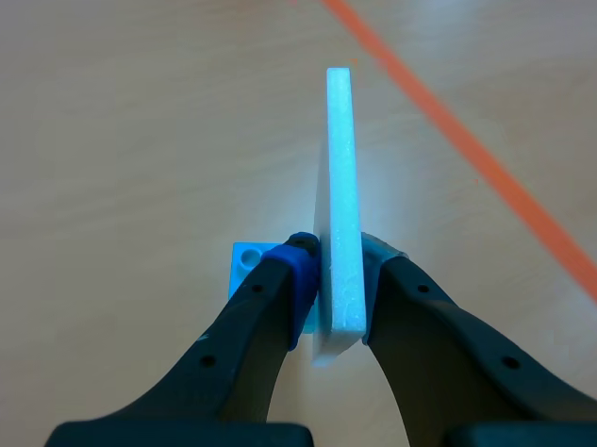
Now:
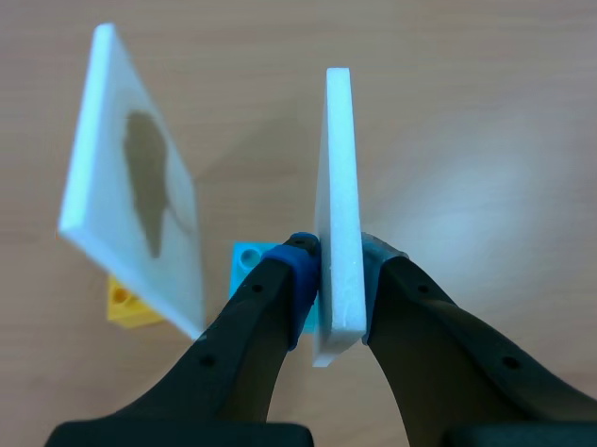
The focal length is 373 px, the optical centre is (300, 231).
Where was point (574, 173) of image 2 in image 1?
[325, 374]
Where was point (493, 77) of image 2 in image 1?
[223, 253]
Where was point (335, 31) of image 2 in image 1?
[15, 235]
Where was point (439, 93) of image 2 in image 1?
[157, 301]
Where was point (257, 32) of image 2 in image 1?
out of view
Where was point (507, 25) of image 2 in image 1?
[236, 170]
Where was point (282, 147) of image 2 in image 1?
out of view
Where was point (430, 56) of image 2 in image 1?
[145, 241]
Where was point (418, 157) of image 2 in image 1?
hidden
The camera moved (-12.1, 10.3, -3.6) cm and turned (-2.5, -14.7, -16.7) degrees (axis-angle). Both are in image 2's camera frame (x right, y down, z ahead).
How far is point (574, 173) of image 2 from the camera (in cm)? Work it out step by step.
Same point in image 1: (325, 374)
Lens distortion: small
Corrected for the turn = (325, 374) rotated by (2.5, 14.7, 16.7) degrees = (380, 376)
Shift in y = 376 - 173 = 203 px
Pixels from centre = 376 - 231 = 145 px
Depth = (focal length × move down - pixels from centre × move ahead) / shift = (373 × 10.3 - 145 × (-3.6)) / 203 = (3841.9 - (-522)) / 203 = 4363.9 / 203 = 21.5 cm
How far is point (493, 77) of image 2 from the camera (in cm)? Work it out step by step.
Same point in image 1: (223, 253)
Lens distortion: small
Corrected for the turn = (223, 253) rotated by (2.5, 14.7, 16.7) degrees = (318, 228)
Shift in x = 318 - 493 = -175 px
Pixels from centre = 318 - 300 = 18 px
Depth = (focal length × move right - pixels from centre × move ahead) / shift = (373 × (-12.1) - 18 × (-3.6)) / (-175) = (-4513.3 - (-64.8)) / (-175) = -4448.5 / (-175) = 25.4 cm
